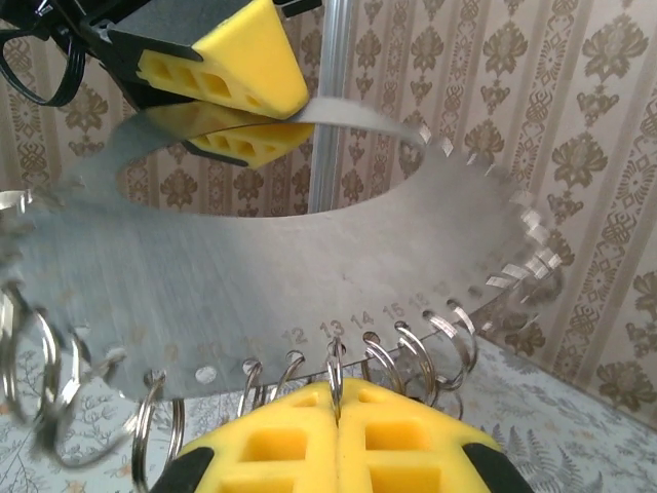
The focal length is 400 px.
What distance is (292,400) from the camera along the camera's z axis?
7.9 cm

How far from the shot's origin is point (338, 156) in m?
0.897

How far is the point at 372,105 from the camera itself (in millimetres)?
801

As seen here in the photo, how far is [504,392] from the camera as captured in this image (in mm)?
524

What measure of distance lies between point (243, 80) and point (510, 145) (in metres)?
0.562

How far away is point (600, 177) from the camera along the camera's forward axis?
0.517 metres

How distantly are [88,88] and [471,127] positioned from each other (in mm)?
592

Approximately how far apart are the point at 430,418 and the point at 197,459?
1.54 inches

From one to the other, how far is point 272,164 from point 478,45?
1.446 ft

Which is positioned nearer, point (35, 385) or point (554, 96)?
point (35, 385)

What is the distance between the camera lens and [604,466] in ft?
1.401

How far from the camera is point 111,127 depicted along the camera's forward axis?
0.627 meters

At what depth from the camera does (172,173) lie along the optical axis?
71.3 centimetres

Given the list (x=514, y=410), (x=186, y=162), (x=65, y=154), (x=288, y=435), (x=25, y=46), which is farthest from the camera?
(x=186, y=162)

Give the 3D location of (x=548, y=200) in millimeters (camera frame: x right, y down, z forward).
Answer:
(311, -65, 571)

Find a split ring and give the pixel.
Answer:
(334,359)

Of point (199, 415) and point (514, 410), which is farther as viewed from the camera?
point (514, 410)

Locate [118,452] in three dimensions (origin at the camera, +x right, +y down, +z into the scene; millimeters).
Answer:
(-207, 200, 385)
